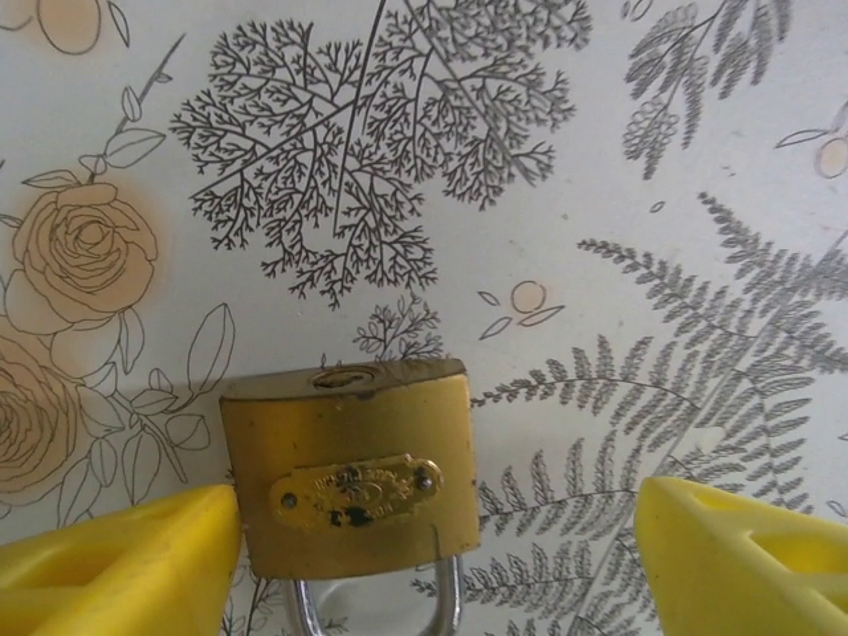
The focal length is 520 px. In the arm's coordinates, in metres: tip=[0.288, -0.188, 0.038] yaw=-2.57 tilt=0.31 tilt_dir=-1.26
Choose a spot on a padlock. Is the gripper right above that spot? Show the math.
Padlock: pixel (351, 464)
Going straight down, the gripper lands at: (435, 490)
Gap right in the image ≈ -0.015 m
Gap up in the image ≈ 0.008 m
Image right, in the arm's axes = (cos(yaw), sin(yaw)) = (cos(-2.57), sin(-2.57)) = (-0.841, -0.541)
Image up, in the arm's axes = (-sin(yaw), cos(yaw)) = (0.541, -0.841)
Move = gap right × image right + gap up × image up = -0.015 × (-0.841, -0.541) + 0.008 × (0.541, -0.841) = (0.017, 0.001) m
Goal = tip + move = (0.288, -0.188) + (0.017, 0.001) = (0.305, -0.187) m
Length of the move = √(0.017² + 0.001²) = 0.017 m
Lined up (within 0.02 m)? 0.017 < 0.02, so yes
